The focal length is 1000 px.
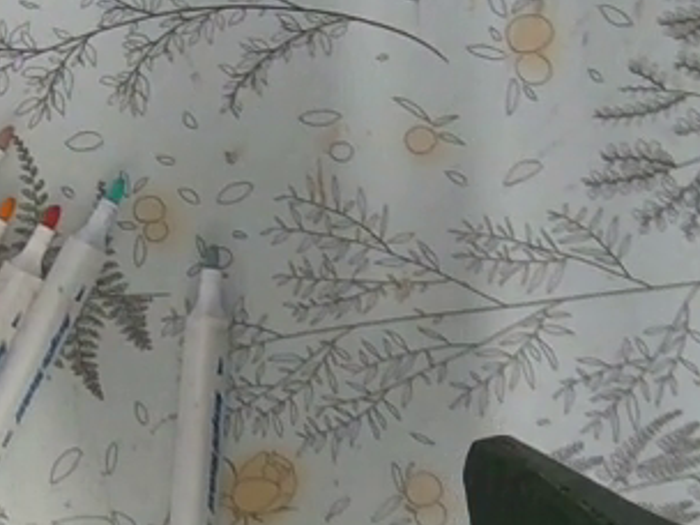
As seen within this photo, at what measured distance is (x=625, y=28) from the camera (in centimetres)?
29.8

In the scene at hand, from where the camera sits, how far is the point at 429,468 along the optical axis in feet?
0.922

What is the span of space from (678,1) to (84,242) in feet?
0.586

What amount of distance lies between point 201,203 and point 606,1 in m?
0.127

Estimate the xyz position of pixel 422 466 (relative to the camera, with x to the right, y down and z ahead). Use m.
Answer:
(0.019, 0.057, 0.281)

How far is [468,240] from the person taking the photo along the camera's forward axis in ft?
0.945

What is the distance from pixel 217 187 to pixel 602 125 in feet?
0.356

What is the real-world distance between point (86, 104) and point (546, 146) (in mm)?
130

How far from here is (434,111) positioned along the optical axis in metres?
0.291

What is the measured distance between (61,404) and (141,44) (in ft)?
0.344

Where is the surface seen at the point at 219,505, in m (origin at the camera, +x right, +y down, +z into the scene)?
(-0.037, 0.068, 0.274)

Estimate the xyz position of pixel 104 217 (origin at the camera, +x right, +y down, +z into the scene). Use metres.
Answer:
(-0.068, -0.013, 0.271)

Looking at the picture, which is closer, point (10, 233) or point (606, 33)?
point (10, 233)

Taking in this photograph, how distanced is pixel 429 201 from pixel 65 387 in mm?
115

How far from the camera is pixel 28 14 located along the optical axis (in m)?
0.281

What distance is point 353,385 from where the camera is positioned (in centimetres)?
28.1

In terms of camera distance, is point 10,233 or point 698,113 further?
point 698,113

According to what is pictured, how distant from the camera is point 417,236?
0.287m

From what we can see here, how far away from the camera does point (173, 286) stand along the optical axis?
0.278 meters

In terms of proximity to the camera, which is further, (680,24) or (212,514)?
(680,24)

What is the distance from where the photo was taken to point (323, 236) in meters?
0.284
